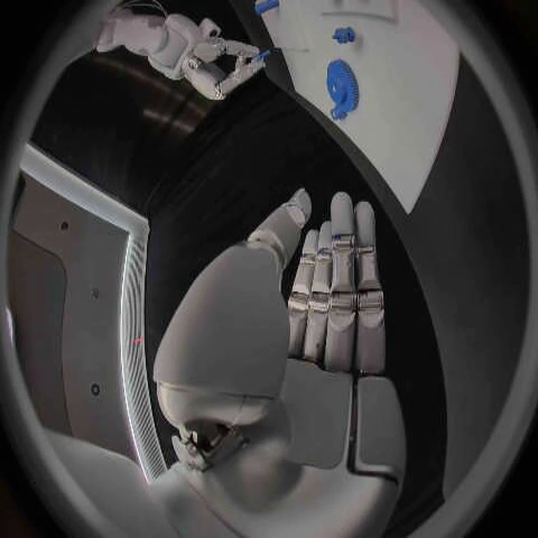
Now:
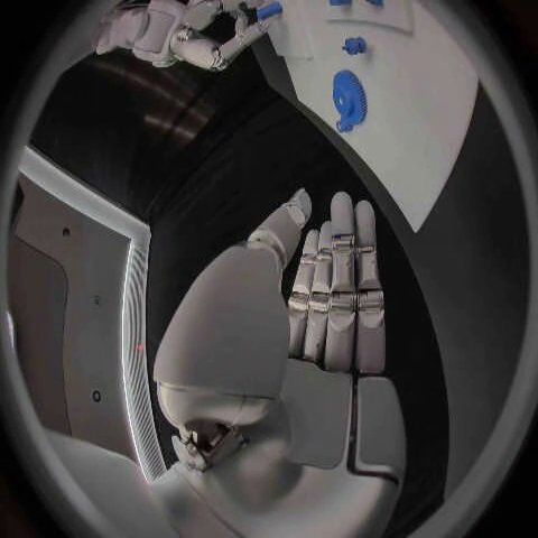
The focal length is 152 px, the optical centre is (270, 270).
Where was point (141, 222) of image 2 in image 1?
[140, 216]
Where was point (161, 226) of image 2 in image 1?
[160, 220]
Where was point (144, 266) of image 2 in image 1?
[142, 259]
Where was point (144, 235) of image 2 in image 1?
[142, 229]
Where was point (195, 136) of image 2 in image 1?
[193, 129]
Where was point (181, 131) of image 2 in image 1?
[179, 125]
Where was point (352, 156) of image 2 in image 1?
[347, 144]
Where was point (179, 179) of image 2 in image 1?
[178, 173]
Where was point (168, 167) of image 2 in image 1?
[167, 160]
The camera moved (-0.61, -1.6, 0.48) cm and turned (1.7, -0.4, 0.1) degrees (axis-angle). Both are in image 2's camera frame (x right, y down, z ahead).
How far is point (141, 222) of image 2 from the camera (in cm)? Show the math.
Match in image 1: (140, 216)
Lens distortion: too large to triangulate
Estimated depth ≈ 167.8 cm
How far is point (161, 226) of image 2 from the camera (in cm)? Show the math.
Match in image 1: (160, 220)
Lens distortion: too large to triangulate
Estimated depth ≈ 167.8 cm
